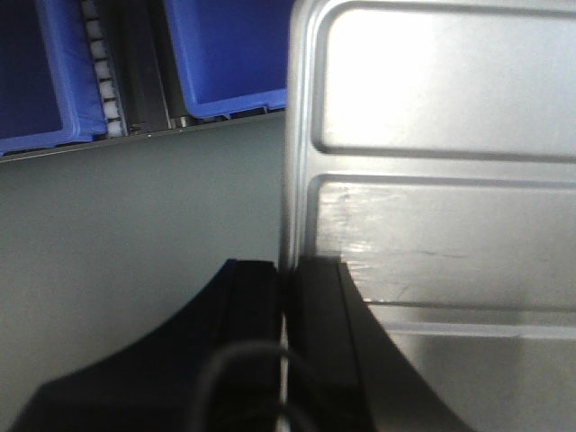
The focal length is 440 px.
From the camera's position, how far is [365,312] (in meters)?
0.093

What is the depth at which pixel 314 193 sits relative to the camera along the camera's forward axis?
123 millimetres

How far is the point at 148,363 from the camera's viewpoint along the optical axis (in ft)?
0.225

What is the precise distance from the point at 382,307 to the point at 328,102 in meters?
0.062

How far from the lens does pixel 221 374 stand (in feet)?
0.223

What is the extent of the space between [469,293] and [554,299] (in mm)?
26

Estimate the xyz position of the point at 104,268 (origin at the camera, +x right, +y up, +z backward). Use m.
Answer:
(-0.362, -0.152, -0.930)

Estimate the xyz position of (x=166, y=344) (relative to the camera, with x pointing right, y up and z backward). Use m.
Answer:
(-0.019, -0.025, -0.075)

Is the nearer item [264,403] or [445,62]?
[264,403]

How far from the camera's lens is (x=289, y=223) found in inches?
4.78

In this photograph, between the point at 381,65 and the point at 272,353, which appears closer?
the point at 272,353

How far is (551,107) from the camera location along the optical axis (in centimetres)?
12.1

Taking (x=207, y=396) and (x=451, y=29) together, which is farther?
(x=451, y=29)

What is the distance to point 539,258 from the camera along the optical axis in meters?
0.130

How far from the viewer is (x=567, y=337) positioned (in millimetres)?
135

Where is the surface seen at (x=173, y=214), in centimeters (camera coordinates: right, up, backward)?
(-21.9, -3.9, -92.7)

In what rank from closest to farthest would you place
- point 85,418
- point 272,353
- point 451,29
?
point 85,418 → point 272,353 → point 451,29

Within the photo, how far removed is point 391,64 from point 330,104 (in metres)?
0.019

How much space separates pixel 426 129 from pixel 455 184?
0.018 m

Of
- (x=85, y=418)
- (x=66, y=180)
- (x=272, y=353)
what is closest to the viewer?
(x=85, y=418)

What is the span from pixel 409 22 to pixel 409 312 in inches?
3.20

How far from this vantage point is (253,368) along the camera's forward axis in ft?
0.231
